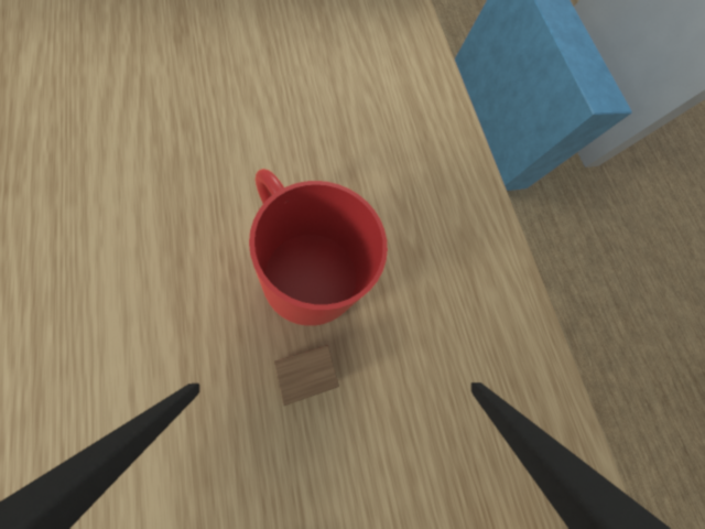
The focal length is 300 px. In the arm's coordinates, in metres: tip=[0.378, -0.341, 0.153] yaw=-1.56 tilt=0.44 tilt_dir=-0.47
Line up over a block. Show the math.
Block: at (305, 375)
Going straight down, the gripper lands at: (312, 373)
Error right in the image ≈ -0.004 m
Error up in the image ≈ -0.002 m
Image right, in the arm's axes = (cos(yaw), sin(yaw)) = (cos(-1.56), sin(-1.56)) = (0.011, -1.000)
Image up, in the arm's axes = (-sin(yaw), cos(yaw)) = (1.000, 0.011)
Move = error right × image right + error up × image up = -0.004 × (0.011, -1.000) + (-0.002) × (1.000, 0.011) = (-0.002, 0.004) m
Goal = tip + move = (0.378, -0.341) + (-0.002, 0.004) = (0.376, -0.337) m
Length of the move = √((-0.002)² + 0.004²) = 0.004 m
Lined up already (within 0.02 m)? 0.004 < 0.02, so yes
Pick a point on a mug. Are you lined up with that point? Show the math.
Mug: at (314, 248)
Going straight down, the gripper lands at: (312, 373)
Error right in the image ≈ 0.001 m
Error up in the image ≈ 0.104 m
Image right, in the arm's axes = (cos(yaw), sin(yaw)) = (cos(-1.56), sin(-1.56)) = (0.011, -1.000)
Image up, in the arm's axes = (-sin(yaw), cos(yaw)) = (1.000, 0.011)
Move = error right × image right + error up × image up = 0.001 × (0.011, -1.000) + 0.104 × (1.000, 0.011) = (0.104, 0.000) m
Goal = tip + move = (0.378, -0.341) + (0.104, 0.000) = (0.482, -0.341) m
Length of the move = √(0.104² + 0.000²) = 0.104 m
Lined up (within 0.02 m)? 0.104 ≥ 0.02, so no
